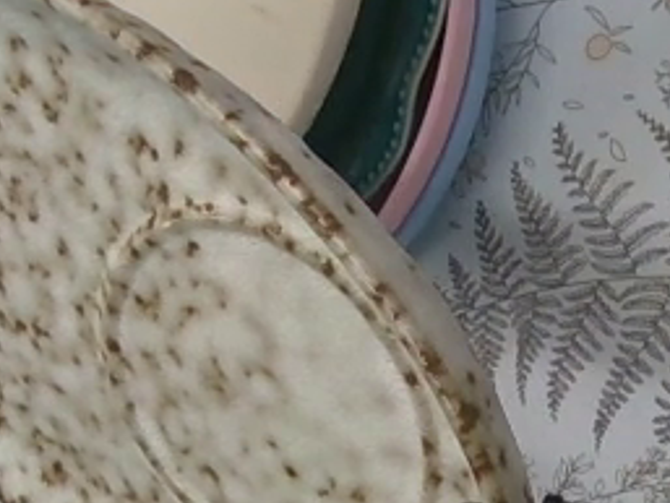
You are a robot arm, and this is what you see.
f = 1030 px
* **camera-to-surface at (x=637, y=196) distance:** 11.9 inches
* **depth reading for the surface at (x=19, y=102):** 6.9 inches
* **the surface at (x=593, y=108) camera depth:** 12.4 inches
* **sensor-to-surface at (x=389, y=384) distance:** 5.9 inches
